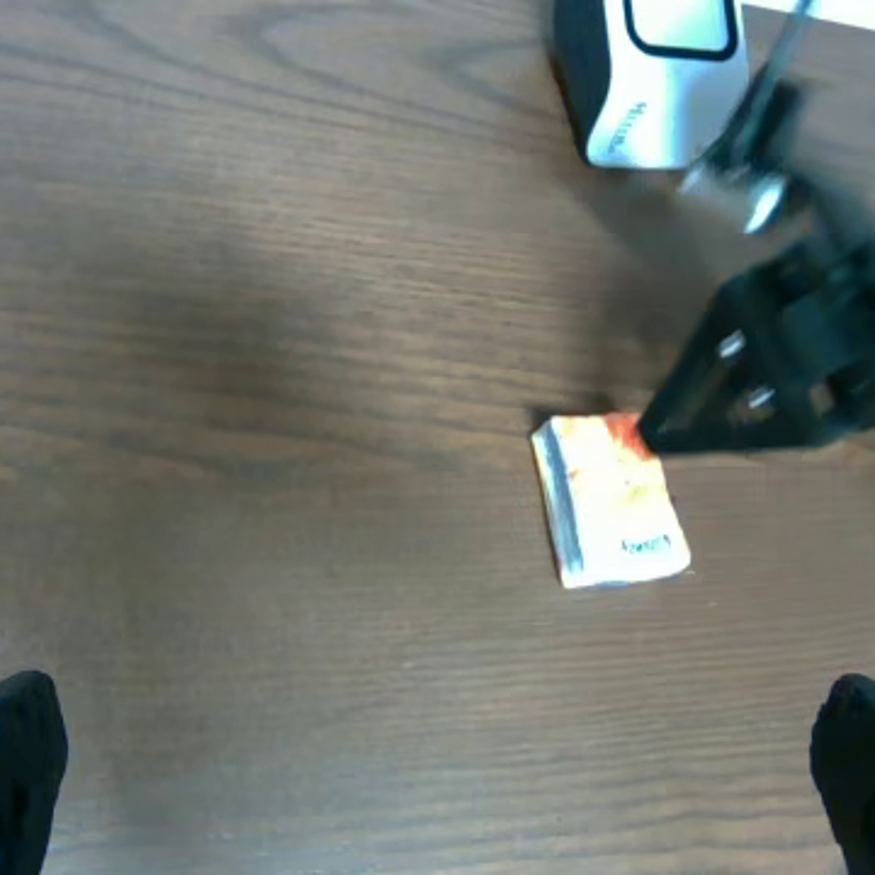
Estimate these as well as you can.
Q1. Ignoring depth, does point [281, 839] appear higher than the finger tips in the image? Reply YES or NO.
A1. NO

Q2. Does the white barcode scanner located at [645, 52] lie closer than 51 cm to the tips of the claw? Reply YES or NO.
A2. YES

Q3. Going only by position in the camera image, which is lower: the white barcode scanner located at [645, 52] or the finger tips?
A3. the finger tips

